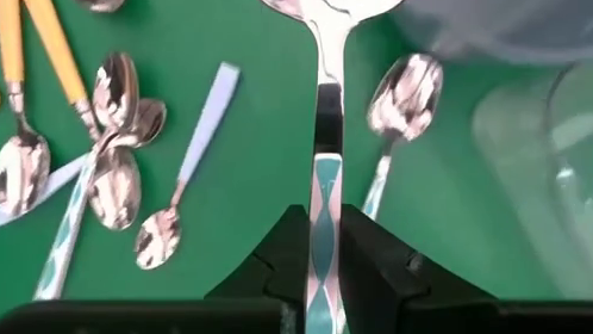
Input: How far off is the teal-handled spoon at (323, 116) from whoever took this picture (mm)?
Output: Roughly 97 millimetres
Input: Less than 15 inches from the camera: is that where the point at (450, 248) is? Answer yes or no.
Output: Yes
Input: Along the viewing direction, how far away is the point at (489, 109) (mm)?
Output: Roughly 264 millimetres
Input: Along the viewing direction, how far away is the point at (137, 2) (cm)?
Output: Roughly 26.6 centimetres
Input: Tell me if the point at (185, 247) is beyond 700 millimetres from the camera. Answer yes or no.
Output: No
